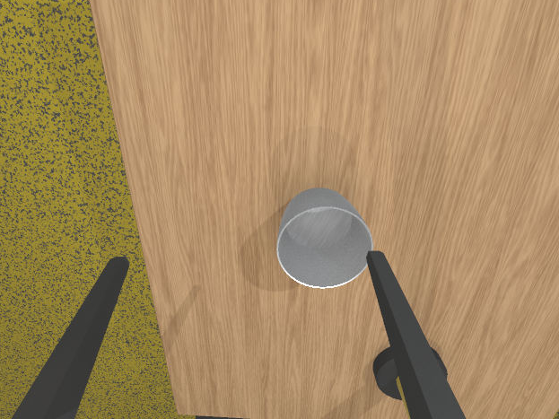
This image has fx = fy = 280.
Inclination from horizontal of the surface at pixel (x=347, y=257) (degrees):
85
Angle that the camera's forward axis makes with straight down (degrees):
25
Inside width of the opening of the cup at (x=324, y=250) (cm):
8.1
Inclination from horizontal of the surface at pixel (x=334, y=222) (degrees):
0
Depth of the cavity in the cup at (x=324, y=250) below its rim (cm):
5.8
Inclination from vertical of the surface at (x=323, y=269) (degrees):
4
